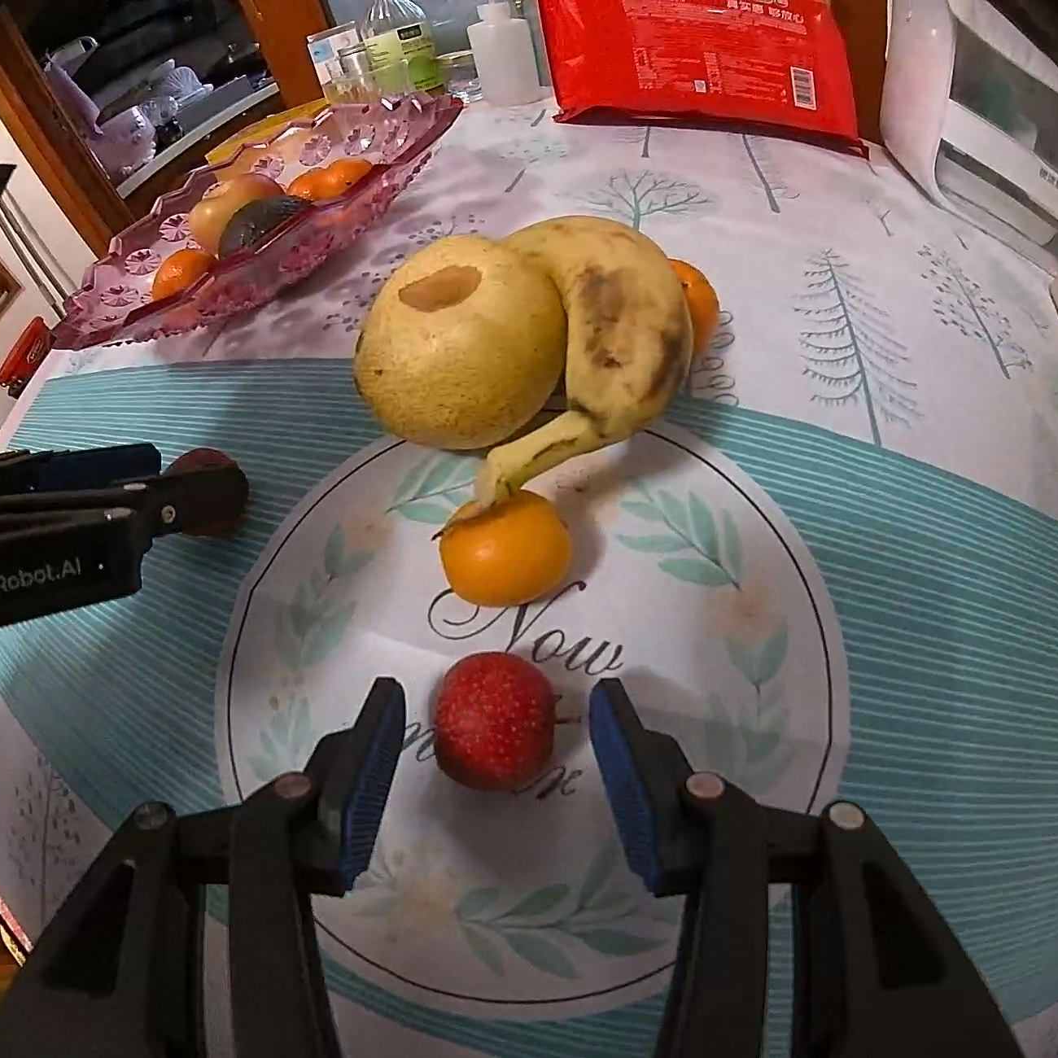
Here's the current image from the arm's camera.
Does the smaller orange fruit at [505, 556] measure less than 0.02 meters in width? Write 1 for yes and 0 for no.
0
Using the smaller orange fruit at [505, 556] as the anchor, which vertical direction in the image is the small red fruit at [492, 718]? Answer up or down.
Down.
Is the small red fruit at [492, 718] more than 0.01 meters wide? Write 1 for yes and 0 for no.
1
